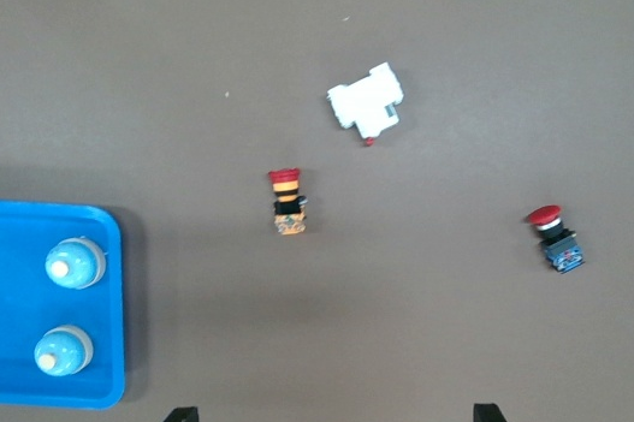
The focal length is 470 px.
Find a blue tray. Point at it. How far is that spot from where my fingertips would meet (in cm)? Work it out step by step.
Where the fingertips would meet: pixel (336, 414), depth ≈ 16.4 cm
Blue tray: pixel (23, 305), depth ≈ 60.7 cm
Ahead = object depth − fingertip depth = 60.7 − 16.4 = 44.3 cm
Right of the fingertips ≈ -44.2 cm
Down from the fingertips ≈ 2.1 cm
Straight-line distance = √(ahead² + right² + down²) = √(44.3² + (-44.2)² + 2.1²) = 62.6 cm
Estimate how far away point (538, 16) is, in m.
0.536
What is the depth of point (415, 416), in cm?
62.0
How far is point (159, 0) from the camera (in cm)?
54.3
